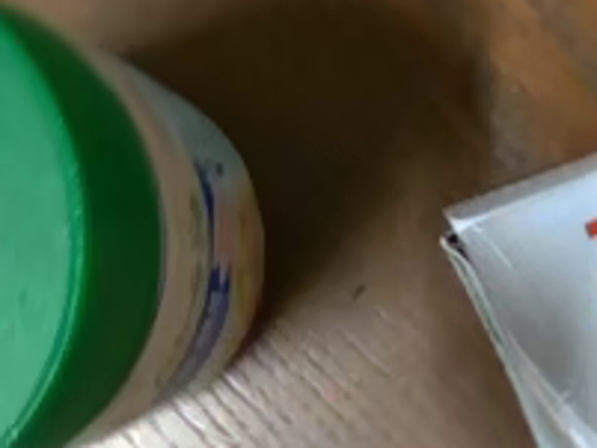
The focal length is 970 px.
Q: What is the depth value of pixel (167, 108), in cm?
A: 15.3
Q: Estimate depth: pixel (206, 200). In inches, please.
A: 5.8
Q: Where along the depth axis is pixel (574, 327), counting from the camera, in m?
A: 0.151
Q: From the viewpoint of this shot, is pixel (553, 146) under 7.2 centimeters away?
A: No
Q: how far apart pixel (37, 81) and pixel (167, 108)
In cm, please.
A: 4.4
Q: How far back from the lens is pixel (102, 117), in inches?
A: 4.7
